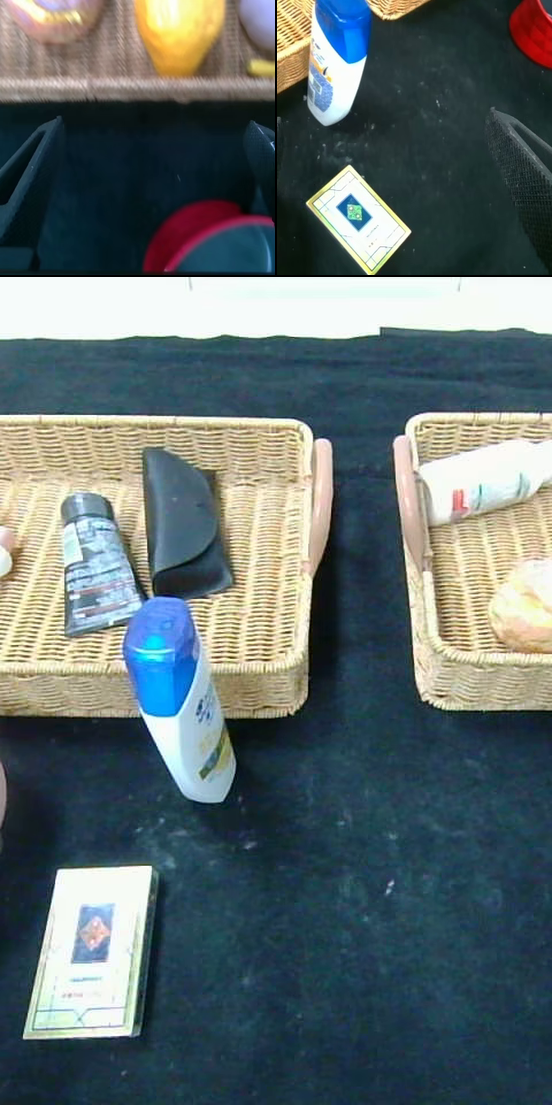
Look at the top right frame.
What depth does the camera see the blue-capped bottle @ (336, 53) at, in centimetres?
20.0 centimetres
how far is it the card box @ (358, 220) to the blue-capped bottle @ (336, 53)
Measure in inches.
6.5 inches
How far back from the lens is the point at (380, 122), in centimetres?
34.2 centimetres
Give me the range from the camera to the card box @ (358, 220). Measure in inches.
10.8 inches
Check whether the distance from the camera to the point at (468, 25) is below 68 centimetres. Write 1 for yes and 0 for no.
1
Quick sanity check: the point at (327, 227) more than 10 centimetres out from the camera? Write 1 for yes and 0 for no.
1
